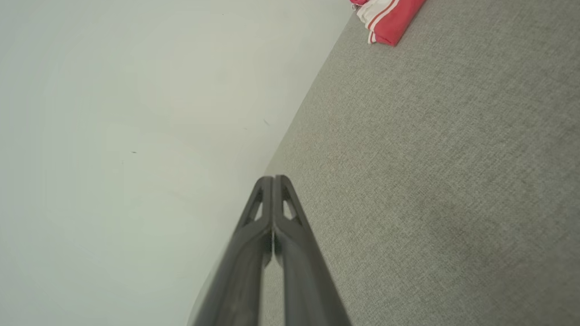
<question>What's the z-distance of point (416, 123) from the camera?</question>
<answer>around 21.4 centimeters</answer>
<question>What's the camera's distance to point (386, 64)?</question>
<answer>around 28.4 centimeters</answer>
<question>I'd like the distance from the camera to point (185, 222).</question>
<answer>around 73.0 centimeters</answer>
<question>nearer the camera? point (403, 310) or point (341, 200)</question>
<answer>point (403, 310)</answer>
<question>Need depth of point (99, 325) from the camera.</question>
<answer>around 87.0 centimeters</answer>
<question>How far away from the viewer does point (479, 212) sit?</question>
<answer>around 15.0 centimeters</answer>
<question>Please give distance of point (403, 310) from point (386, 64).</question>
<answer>around 22.3 centimeters</answer>
